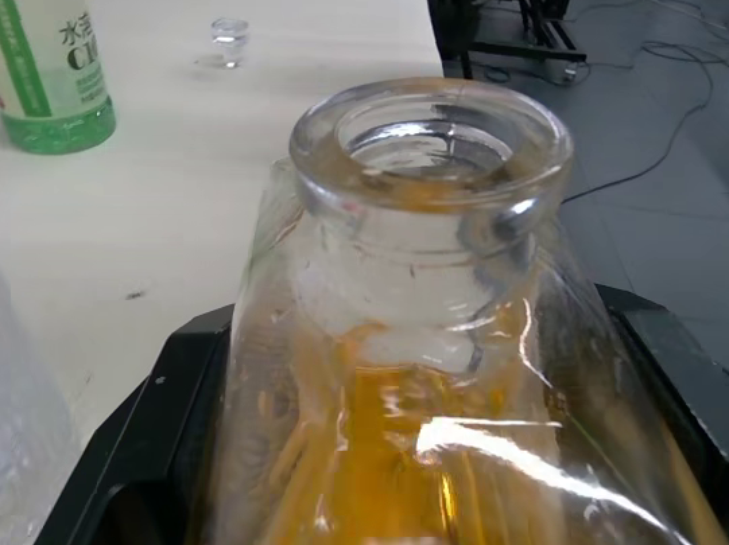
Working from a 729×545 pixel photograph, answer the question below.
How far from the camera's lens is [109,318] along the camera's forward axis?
0.22 m

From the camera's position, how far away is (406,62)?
0.45 metres

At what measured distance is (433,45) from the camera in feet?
1.59

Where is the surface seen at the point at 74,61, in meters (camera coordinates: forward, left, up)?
(0.289, 0.163, 0.119)

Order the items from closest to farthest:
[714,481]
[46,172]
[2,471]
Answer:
[714,481]
[2,471]
[46,172]

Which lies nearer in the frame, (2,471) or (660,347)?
(660,347)

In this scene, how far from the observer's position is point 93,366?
0.20 m

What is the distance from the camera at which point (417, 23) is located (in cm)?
52.5

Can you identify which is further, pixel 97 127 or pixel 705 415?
pixel 97 127

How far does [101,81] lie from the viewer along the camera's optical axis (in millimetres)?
315

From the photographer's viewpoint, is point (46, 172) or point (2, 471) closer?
point (2, 471)

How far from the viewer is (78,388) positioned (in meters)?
0.20

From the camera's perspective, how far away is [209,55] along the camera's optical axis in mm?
424

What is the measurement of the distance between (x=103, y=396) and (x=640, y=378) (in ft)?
0.61

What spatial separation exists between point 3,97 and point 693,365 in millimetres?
350

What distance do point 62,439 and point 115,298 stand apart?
8.2 cm

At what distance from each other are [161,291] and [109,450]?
18.6 centimetres

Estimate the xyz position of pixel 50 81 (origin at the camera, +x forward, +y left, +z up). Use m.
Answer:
(0.284, 0.174, 0.106)

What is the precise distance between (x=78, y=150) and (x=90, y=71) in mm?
47

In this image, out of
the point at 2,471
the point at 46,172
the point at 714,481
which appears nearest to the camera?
the point at 714,481

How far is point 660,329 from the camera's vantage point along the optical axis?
0.233 ft

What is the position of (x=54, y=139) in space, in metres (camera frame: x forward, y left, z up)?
(0.303, 0.182, 0.078)
